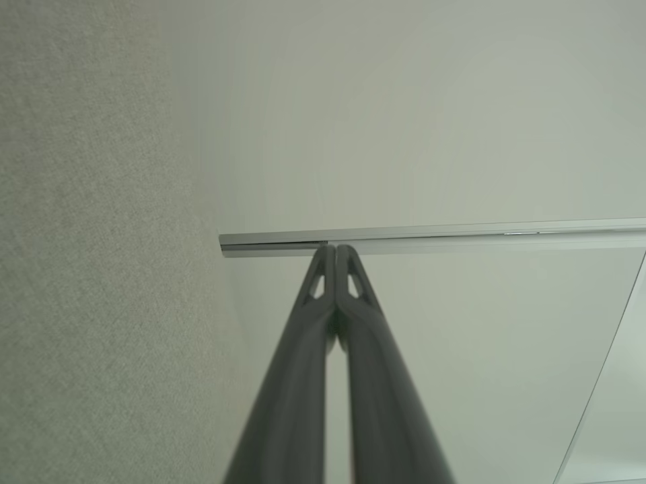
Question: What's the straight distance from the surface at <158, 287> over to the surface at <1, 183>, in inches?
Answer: The surface at <158, 287> and the surface at <1, 183> are 5.4in apart.

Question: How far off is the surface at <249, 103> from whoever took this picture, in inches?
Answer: From where the picture was taken, the surface at <249, 103> is about 24.8in away.

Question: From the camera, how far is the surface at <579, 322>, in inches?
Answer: The camera depth at the surface at <579, 322> is 29.7in.

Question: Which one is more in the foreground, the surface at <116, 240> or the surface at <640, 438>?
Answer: For the surface at <116, 240> versus the surface at <640, 438>, closer to the camera is the surface at <116, 240>.

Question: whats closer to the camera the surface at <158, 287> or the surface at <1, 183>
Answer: Between the surface at <1, 183> and the surface at <158, 287>, the nearer to the camera turns out to be the surface at <1, 183>.

